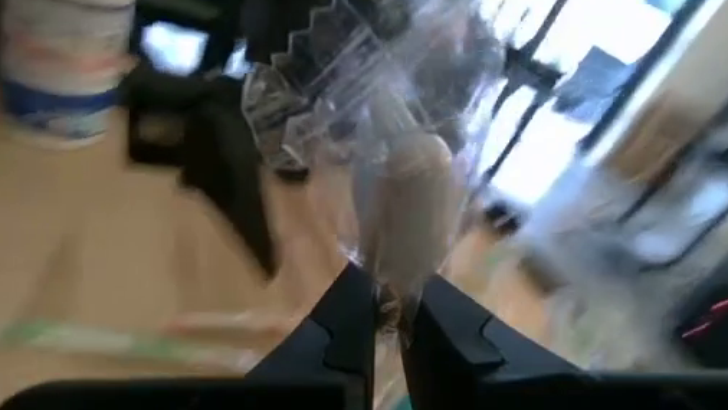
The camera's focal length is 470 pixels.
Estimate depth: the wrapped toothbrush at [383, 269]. Approximately 0.1 m.
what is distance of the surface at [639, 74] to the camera Approximately 3.7 m.
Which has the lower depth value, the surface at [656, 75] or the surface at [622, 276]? The surface at [622, 276].
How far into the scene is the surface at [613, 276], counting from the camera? Approximately 3.1 m.
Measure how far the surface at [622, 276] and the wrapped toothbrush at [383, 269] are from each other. Approximately 3.6 m.
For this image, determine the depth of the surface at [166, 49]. Approximately 0.9 m.
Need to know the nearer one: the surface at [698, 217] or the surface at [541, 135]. The surface at [698, 217].
